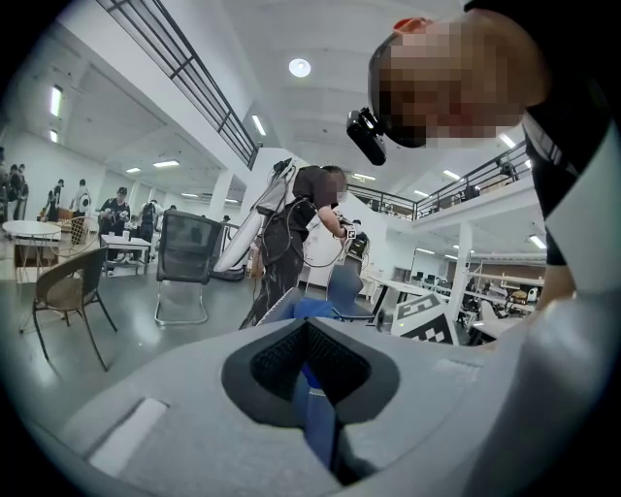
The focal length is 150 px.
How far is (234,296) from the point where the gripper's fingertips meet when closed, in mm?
2201

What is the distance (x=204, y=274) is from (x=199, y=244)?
0.915ft

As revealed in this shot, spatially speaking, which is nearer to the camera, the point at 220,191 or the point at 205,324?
the point at 205,324

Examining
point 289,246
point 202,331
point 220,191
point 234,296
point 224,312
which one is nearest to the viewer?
point 289,246

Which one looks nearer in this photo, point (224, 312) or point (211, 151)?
point (224, 312)

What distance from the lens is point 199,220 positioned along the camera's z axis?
96.5 centimetres

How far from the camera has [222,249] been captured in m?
2.37

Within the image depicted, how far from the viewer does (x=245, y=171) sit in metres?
3.49

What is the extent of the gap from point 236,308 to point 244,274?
1.45 meters

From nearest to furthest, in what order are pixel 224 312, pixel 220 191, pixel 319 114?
pixel 224 312 < pixel 220 191 < pixel 319 114

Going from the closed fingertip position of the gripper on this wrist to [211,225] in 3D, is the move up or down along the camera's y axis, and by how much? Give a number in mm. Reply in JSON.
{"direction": "up", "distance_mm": 217}

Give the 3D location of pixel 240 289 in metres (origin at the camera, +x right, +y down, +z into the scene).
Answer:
(-1.122, 0.720, 2.225)

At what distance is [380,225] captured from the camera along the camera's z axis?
3586 mm

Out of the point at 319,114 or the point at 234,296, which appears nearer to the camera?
the point at 234,296

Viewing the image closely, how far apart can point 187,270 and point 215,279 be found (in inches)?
63.89

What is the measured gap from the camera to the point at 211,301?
1562 millimetres

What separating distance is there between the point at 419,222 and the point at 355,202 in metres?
2.68

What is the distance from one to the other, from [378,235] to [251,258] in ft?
10.28

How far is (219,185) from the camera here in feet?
9.35

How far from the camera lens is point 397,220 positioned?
473.9 centimetres

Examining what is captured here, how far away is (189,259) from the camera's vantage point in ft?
3.39

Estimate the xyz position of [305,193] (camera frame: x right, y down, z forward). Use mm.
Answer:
(-18, -293, 787)

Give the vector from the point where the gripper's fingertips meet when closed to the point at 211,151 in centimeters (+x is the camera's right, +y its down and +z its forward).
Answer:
(-188.3, -187.2, 211.2)

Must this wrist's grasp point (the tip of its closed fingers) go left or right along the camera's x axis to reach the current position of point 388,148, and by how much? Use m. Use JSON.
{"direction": "right", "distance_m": 3.265}

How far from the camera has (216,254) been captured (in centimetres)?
234.2

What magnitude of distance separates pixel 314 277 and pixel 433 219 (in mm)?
3916

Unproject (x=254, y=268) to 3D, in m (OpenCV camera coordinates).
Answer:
(-1.186, 0.494, 3.101)
